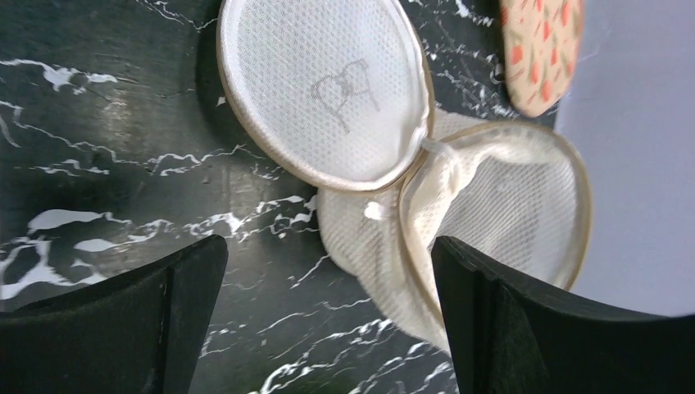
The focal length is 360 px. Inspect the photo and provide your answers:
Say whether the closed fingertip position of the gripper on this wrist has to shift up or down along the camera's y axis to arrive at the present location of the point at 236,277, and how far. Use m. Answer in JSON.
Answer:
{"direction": "down", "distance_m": 0.032}

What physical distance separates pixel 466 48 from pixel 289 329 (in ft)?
1.07

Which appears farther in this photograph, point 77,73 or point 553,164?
point 553,164

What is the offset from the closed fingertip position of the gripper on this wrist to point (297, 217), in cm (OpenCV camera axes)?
(-2.8, -0.5, 10.8)

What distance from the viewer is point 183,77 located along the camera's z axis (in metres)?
0.19

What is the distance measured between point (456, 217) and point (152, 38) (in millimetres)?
239

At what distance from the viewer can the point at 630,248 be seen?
0.57 meters

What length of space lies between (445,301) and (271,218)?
5.66 inches

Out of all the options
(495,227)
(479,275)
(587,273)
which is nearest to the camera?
(479,275)

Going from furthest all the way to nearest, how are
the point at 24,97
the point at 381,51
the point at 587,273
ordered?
1. the point at 587,273
2. the point at 381,51
3. the point at 24,97

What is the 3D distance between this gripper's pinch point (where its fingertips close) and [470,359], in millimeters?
69

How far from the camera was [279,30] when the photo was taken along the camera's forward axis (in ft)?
0.67

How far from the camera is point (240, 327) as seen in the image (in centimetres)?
23.9

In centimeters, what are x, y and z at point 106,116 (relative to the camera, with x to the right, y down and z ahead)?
(-11.4, -4.0, 16.6)

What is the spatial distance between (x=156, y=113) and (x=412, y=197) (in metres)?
0.16

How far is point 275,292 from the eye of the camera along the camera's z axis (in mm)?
255

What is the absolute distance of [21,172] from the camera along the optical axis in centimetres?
14.9

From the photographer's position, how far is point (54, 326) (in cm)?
5.9

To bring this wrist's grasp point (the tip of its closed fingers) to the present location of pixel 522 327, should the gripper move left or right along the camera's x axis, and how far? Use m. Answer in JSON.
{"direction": "right", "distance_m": 0.046}

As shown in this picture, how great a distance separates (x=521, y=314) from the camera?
0.248 ft

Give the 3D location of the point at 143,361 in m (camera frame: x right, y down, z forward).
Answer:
(-0.050, 0.039, 0.085)

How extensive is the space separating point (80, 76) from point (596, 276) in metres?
0.73

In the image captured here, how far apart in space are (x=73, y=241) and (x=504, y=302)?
0.610ft

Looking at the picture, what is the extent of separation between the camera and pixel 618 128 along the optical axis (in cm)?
57.8

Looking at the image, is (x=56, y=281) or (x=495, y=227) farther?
(x=495, y=227)

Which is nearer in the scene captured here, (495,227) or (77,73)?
(77,73)

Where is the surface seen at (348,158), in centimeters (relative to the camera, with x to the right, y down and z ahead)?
(0.0, -2.7, 22.6)
